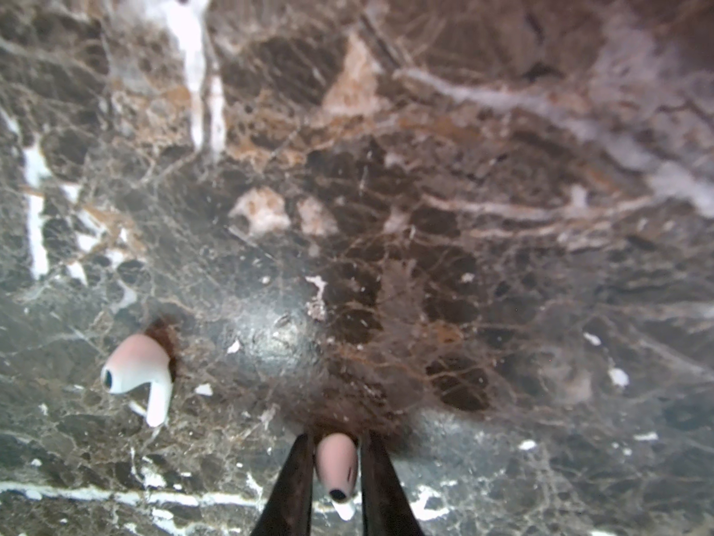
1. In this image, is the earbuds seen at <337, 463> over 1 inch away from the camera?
yes
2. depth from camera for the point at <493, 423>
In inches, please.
3.5 inches
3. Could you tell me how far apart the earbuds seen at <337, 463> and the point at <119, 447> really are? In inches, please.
3.6 inches
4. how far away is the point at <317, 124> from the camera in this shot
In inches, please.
2.8 inches
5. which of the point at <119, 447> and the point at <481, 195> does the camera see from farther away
the point at <119, 447>
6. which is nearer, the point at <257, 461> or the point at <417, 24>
the point at <417, 24>
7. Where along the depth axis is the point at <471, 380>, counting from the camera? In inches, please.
3.4 inches
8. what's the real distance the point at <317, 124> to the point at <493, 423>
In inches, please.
3.5 inches
